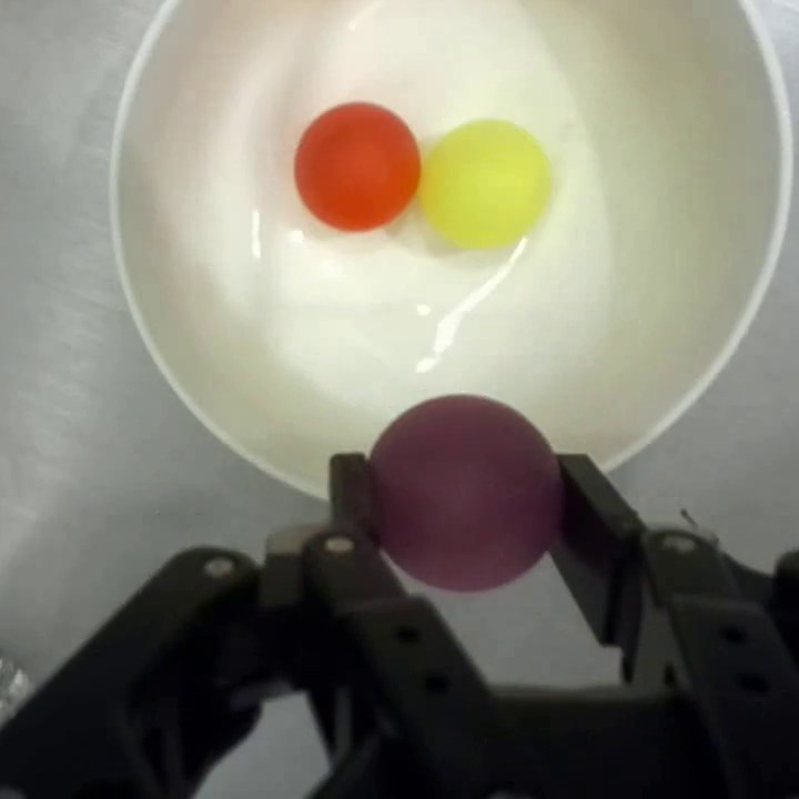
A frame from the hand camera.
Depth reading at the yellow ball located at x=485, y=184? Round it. Close to 24cm.
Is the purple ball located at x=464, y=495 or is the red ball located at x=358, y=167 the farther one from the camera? The red ball is the farther one.
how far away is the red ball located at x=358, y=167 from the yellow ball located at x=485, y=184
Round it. Estimated: 4cm.
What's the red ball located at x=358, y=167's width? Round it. I'd estimate 4cm.
